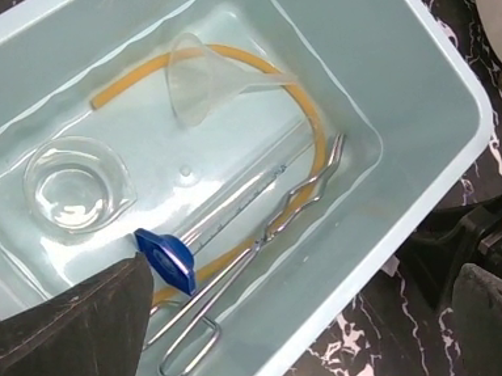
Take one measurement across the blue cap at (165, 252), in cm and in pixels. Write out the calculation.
Real span ~ 5.0 cm
Endpoints: (142, 230), (196, 283)
Span in pixels = sqrt((196 - 142)**2 + (283 - 230)**2) = 76 px
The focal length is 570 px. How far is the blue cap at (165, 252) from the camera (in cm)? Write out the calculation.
Depth = focal length * real span / span in pixels = 570 * 5.0 / 76 = 37.5 cm
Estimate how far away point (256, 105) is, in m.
0.45
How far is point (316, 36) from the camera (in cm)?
42.2
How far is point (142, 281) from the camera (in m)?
0.14
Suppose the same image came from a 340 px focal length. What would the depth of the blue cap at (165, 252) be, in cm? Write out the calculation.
Depth = focal length * real span / span in pixels = 340 * 5.0 / 76 = 22.4 cm
